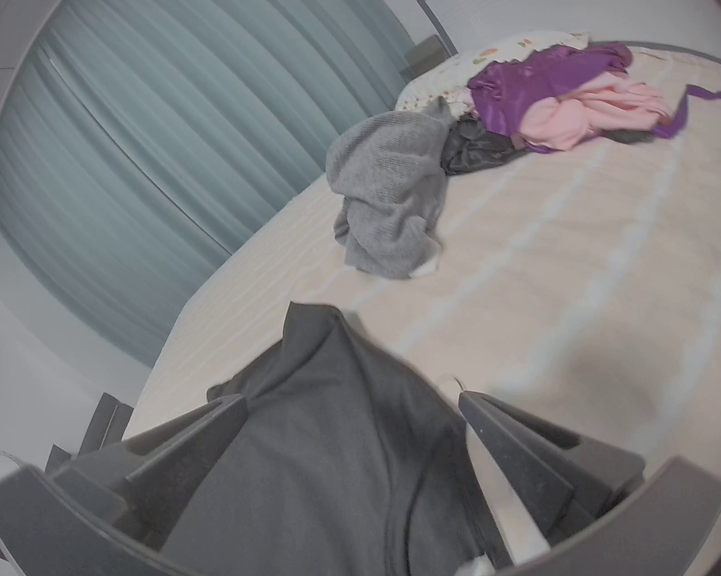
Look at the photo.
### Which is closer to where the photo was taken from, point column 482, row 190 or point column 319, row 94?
point column 482, row 190

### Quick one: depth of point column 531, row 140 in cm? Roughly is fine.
22

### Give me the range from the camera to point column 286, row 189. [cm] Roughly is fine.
127

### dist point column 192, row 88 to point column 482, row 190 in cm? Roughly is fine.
152

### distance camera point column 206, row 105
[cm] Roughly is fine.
89

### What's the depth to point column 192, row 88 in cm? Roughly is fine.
81

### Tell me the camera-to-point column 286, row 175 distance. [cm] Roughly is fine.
123

